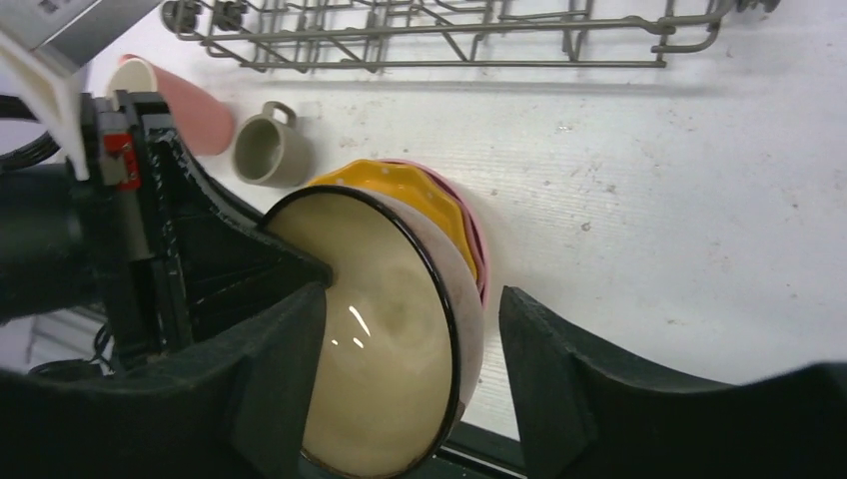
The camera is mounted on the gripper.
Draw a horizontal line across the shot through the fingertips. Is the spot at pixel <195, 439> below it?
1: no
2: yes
2: yes
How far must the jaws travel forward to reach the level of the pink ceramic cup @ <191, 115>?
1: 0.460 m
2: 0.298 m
2: 0.298 m
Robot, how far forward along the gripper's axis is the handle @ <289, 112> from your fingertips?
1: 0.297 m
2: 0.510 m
1: 0.297 m
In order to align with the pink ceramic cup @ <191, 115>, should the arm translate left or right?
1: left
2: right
1: left
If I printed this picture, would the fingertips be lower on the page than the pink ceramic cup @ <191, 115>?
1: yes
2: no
1: yes
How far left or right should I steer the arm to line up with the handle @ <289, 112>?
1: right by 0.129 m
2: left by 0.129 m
2: left by 0.129 m
